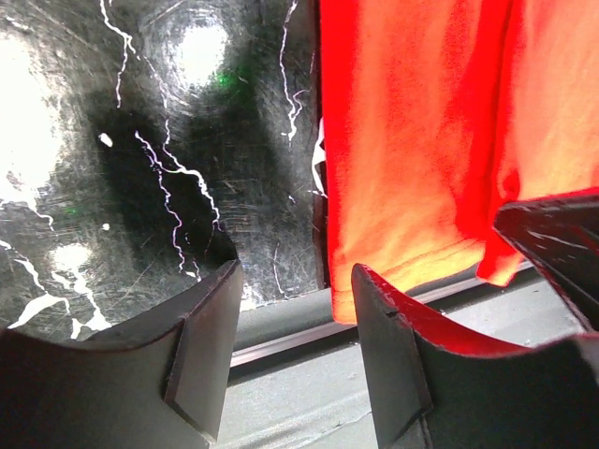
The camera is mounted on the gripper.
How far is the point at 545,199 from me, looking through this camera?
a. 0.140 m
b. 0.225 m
a

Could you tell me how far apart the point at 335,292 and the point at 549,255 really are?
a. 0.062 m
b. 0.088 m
b

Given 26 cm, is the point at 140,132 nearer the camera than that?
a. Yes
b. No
a

